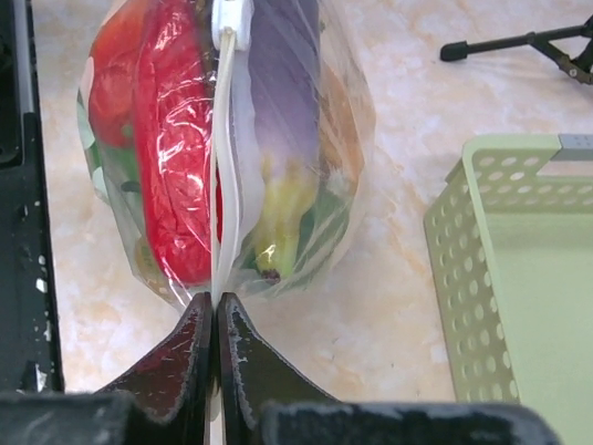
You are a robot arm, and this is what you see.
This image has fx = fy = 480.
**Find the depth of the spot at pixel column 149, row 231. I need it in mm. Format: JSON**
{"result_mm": 151}

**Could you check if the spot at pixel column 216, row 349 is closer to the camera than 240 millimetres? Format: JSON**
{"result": true}

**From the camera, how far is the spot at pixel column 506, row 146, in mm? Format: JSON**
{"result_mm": 308}

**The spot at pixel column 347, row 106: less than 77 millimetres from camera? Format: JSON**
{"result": false}

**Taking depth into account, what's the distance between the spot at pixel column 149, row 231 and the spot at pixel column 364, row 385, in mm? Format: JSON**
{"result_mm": 215}

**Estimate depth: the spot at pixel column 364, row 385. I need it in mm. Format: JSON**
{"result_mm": 316}

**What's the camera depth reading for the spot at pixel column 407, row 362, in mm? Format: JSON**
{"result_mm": 327}

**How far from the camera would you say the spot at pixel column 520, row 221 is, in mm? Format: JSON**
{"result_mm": 388}

